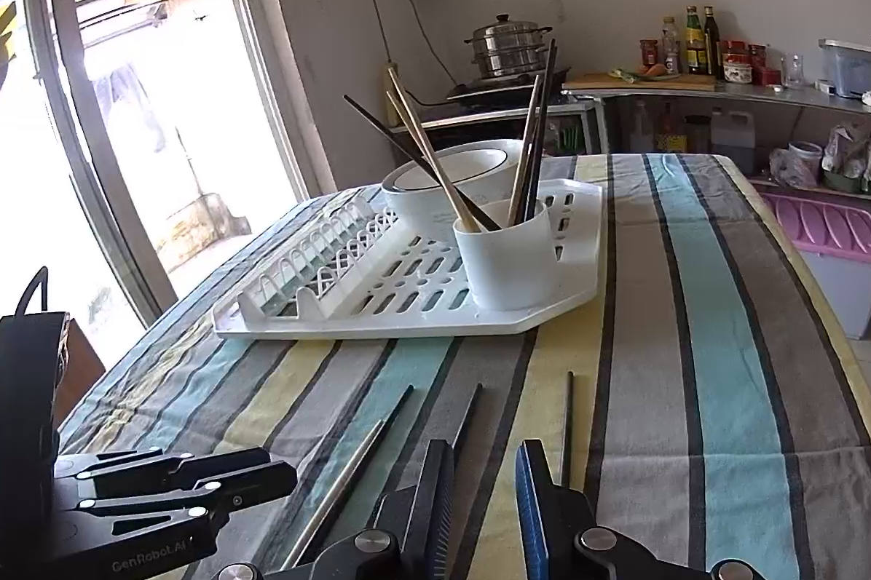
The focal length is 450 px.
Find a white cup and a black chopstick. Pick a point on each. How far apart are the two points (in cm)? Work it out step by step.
White cup: pixel (510, 265), depth ≈ 29.5 cm
Black chopstick: pixel (481, 216), depth ≈ 32.5 cm
Difference across the image ≈ 4.7 cm
Depth difference = 32.5 - 29.5 = 3.0 cm
Distance = √(difference across the image² + depth difference²) = √(4.7² + 3.0²) = 5.6 cm
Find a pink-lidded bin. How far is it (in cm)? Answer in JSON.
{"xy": [841, 242], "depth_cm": 96.1}
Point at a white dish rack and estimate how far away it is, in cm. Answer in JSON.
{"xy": [356, 276], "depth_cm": 41.3}
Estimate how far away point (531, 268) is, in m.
0.300
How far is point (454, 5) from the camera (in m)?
1.437
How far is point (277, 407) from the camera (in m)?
0.301
